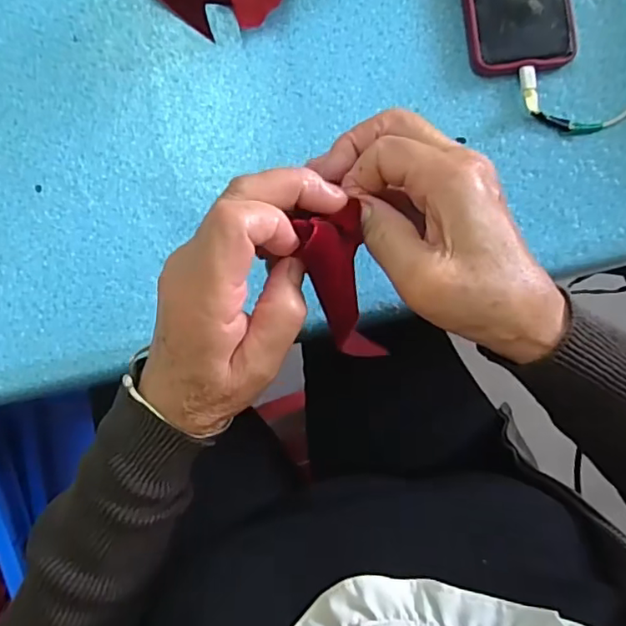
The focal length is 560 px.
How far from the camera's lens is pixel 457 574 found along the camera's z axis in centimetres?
24.7

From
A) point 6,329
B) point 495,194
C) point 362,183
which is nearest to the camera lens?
point 495,194

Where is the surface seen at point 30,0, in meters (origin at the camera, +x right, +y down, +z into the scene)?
(-0.207, -0.229, 0.399)

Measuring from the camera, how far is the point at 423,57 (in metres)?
0.421

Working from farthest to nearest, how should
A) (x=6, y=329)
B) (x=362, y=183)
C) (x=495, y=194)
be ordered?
(x=6, y=329), (x=362, y=183), (x=495, y=194)

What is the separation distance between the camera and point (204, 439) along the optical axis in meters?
0.282

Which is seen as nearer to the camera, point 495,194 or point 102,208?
point 495,194

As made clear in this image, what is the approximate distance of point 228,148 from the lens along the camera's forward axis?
407 millimetres

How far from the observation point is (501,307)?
24.6cm

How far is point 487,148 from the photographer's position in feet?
1.389

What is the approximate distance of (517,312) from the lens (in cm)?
24.9

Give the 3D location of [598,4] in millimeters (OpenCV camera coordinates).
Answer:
(216, -234, 430)

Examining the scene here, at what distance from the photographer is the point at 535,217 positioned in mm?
424

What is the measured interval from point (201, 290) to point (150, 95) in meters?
0.239

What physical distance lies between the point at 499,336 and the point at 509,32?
0.273 meters

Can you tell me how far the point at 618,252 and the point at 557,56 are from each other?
151 mm

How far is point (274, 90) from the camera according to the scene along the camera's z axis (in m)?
0.411

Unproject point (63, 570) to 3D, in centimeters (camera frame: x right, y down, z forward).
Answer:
(-12.9, 13.2, 28.8)

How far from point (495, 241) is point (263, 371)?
0.118 metres

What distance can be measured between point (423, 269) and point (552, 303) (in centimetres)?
6.2

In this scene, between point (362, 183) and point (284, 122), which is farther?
point (284, 122)

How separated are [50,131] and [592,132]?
0.400 meters

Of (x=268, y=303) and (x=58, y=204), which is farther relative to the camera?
(x=58, y=204)
